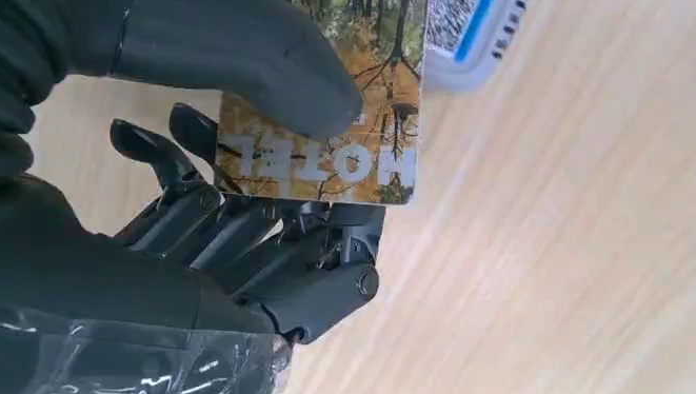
Question: Find the distance between the spot at pixel (570, 367) and the camera. A rough figure will do.
Answer: 0.21 m

Question: What's the distance between the spot at pixel (424, 203) and the spot at pixel (535, 326)? A rough figure will do.
Answer: 0.08 m

Question: What's the depth to the spot at pixel (424, 203)? A rough figure will do.
Answer: 0.18 m

